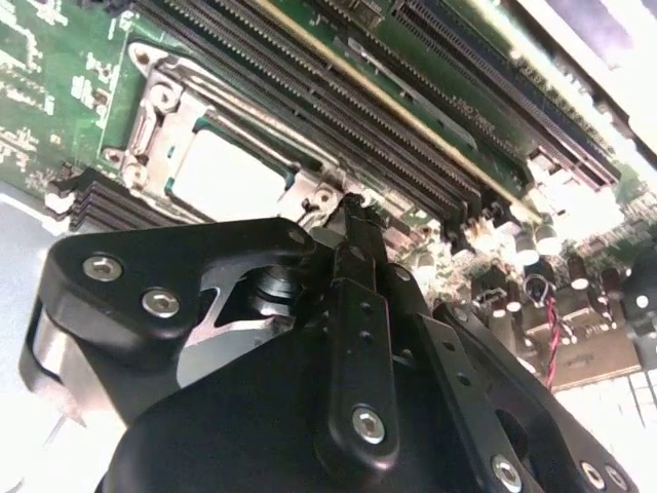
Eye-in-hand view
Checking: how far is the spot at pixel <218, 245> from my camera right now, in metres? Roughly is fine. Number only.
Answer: 0.09
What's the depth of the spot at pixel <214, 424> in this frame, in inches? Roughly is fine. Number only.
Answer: 2
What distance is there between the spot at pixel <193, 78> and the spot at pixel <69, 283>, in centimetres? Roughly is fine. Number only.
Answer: 10
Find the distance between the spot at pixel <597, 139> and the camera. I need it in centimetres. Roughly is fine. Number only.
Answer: 13
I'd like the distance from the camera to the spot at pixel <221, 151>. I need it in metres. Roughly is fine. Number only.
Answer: 0.15
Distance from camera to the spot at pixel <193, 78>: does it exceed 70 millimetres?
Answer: yep
